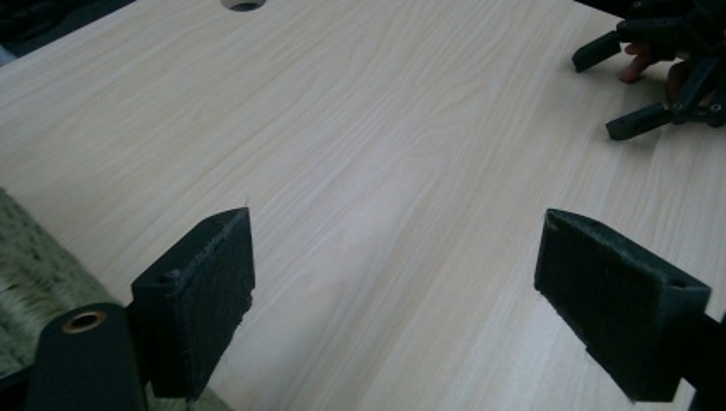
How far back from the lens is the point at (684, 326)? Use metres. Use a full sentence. From where the picture was taken, the point at (684, 326) is about 0.064 metres away.
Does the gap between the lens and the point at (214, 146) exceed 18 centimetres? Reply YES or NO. YES
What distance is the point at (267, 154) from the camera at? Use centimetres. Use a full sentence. From the lens, the point at (267, 154) is about 29.2 centimetres away.
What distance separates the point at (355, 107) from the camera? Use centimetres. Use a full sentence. The point at (355, 107) has a depth from the camera of 32.7 centimetres.
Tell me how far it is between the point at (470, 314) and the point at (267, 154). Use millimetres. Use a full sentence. The direct distance between the point at (470, 314) and the point at (267, 154) works out to 188 millimetres.
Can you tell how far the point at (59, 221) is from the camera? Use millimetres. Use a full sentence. From the viewpoint of this photo, the point at (59, 221) is 252 millimetres away.
